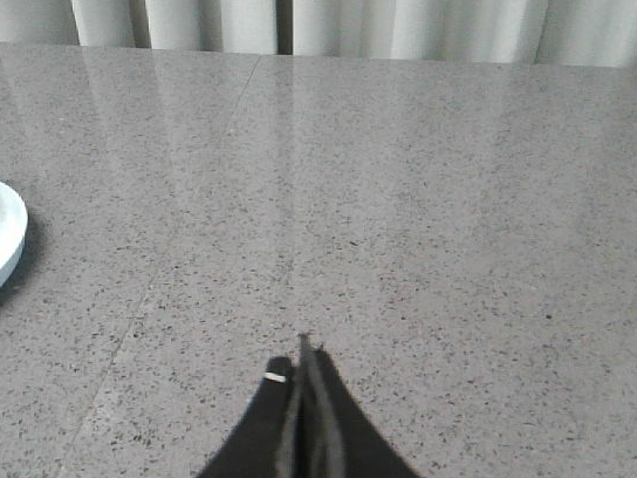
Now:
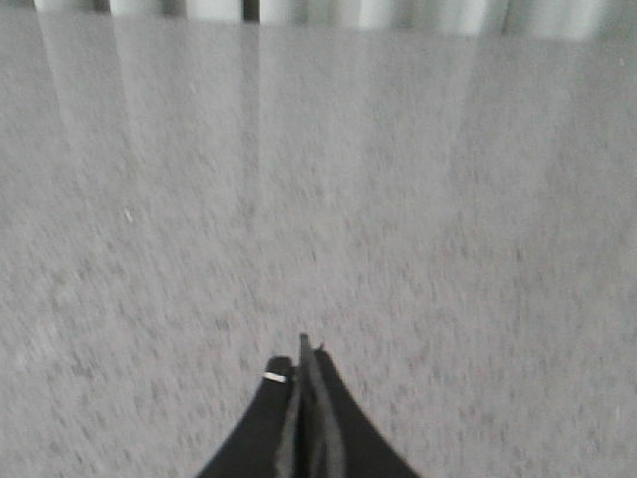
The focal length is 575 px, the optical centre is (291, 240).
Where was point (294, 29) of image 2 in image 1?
[327, 63]
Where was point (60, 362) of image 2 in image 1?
[119, 427]
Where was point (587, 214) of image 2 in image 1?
[617, 266]
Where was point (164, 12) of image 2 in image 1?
[202, 47]
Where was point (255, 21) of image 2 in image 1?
[289, 55]
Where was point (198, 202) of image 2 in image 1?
[240, 255]
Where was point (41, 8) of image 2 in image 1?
[86, 46]
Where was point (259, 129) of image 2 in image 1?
[295, 175]
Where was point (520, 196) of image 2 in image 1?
[551, 246]
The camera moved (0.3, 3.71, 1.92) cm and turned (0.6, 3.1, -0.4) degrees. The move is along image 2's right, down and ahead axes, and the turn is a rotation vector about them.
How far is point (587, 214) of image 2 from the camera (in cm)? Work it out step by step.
Same point in image 1: (617, 266)
Lens distortion: small
Without the rotation = (617, 266) rotated by (-0.6, -3.1, 0.4) degrees = (577, 273)
Disparity in y = 273 − 214 = 59 px
Pixels from centre = 273 − 240 = 33 px
Depth = (focal length × move down − pixels from centre × move ahead) / disparity = (575 × 3.71 − 33 × 1.92) / 59 = (2133.25 − 63.36) / 59 = 2069.89 / 59 = 35.1 cm
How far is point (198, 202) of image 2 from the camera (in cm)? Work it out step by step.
Same point in image 1: (240, 255)
Lens distortion: small
Without the rotation = (240, 255) rotated by (-0.6, -3.1, 0.4) degrees = (208, 261)
Disparity in y = 261 − 202 = 59 px
Pixels from centre = 261 − 240 = 21 px
Depth = (focal length × move down − pixels from centre × move ahead) / disparity = (575 × 3.71 − 21 × 1.92) / 59 = (2133.25 − 40.32) / 59 = 2092.93 / 59 = 35.5 cm
